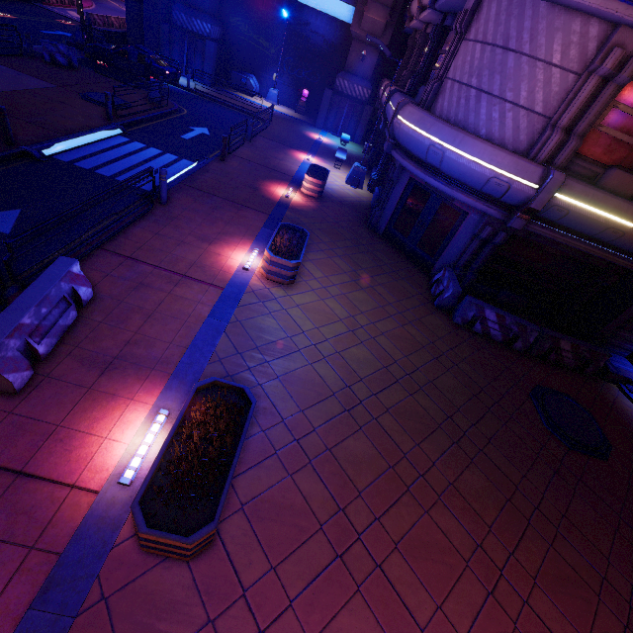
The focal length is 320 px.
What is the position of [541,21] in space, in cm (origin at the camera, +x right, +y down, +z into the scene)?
(566, -743, 796)

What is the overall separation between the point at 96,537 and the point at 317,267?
8208mm

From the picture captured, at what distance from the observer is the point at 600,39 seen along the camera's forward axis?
25.1 feet

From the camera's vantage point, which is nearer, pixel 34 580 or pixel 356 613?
pixel 34 580

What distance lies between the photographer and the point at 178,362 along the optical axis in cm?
619

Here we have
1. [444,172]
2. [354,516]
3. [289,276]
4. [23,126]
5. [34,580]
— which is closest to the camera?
[34,580]

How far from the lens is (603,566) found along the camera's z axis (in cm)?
582

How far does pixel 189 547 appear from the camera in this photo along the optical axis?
143 inches

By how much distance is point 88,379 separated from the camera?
542cm

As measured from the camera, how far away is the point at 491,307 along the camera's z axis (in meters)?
10.1

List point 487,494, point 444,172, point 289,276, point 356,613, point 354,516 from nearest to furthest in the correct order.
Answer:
point 356,613 → point 354,516 → point 487,494 → point 289,276 → point 444,172

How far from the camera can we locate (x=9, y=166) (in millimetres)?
9492

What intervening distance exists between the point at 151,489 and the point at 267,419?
226cm

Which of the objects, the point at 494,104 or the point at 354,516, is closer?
the point at 354,516

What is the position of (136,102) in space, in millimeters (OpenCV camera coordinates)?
(-9554, -11396, 16844)

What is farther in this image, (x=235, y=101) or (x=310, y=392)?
(x=235, y=101)

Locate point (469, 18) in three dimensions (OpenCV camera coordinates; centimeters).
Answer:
(459, -897, 952)

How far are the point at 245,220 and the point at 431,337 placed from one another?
7377 millimetres

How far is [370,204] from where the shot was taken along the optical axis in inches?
648

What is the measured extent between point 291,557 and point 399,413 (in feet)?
11.6

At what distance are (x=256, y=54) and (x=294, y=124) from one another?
26.8 ft

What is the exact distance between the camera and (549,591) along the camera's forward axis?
5.20m

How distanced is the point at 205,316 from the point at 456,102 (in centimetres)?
1002
